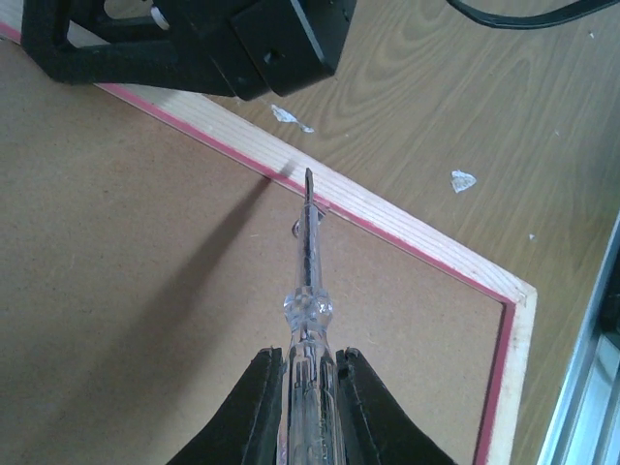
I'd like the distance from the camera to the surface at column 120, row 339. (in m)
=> About 0.132 metres.
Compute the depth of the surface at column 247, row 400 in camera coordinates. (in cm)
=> About 6.5 centimetres.
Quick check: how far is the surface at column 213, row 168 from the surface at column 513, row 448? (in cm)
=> About 20.7 centimetres.
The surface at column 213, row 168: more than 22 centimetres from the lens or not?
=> No.
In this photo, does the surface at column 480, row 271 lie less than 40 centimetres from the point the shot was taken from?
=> Yes.
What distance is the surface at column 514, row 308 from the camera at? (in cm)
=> About 20.2 centimetres.
